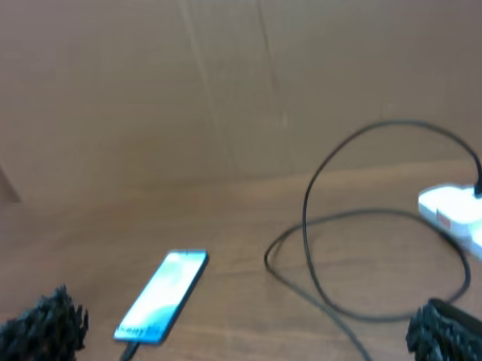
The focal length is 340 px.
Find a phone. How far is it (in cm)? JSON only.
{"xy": [145, 327], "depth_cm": 42.7}
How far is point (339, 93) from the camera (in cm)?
60.8
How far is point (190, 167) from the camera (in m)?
0.773
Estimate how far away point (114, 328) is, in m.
0.449
